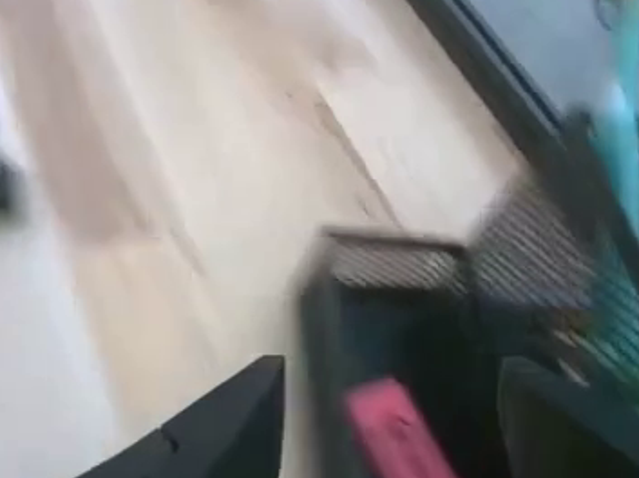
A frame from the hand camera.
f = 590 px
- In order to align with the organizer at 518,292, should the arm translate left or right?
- Right.
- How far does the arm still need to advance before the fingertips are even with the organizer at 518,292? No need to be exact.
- 3 inches.
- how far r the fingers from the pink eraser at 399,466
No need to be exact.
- 3 inches.
